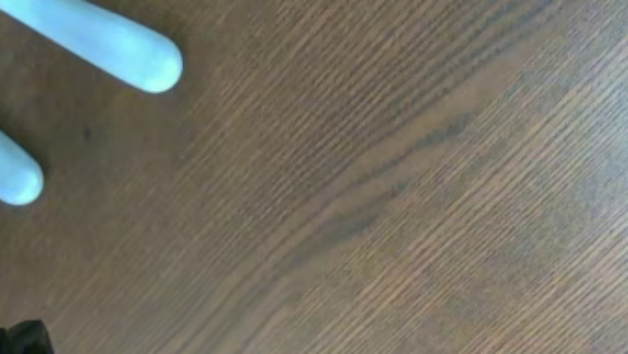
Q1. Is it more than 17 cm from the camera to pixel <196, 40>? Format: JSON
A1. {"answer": true}

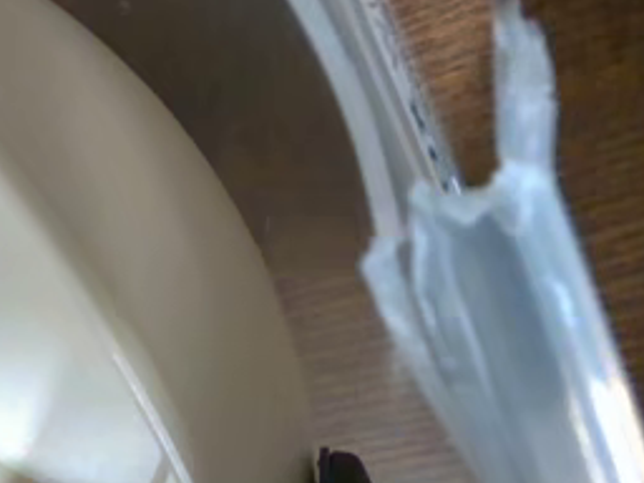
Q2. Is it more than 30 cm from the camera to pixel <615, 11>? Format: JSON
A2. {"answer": false}

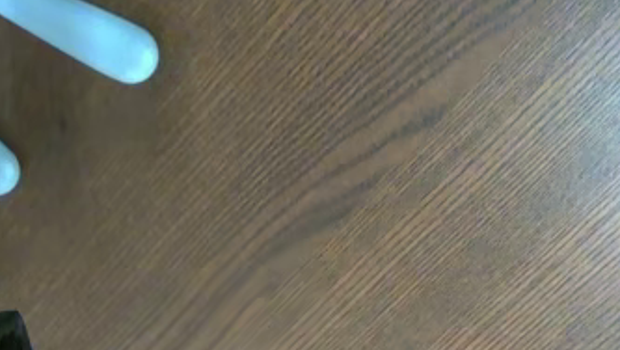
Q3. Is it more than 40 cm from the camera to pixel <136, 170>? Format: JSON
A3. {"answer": false}

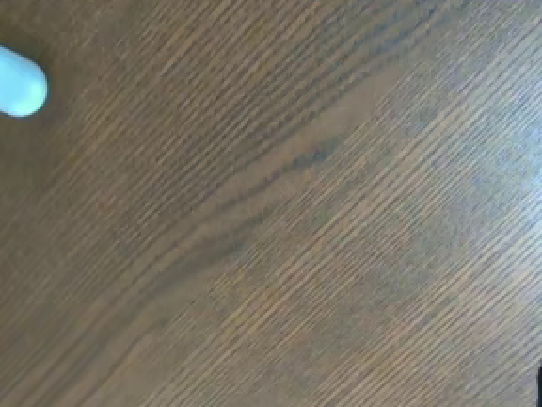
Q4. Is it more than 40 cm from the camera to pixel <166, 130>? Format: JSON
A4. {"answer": false}

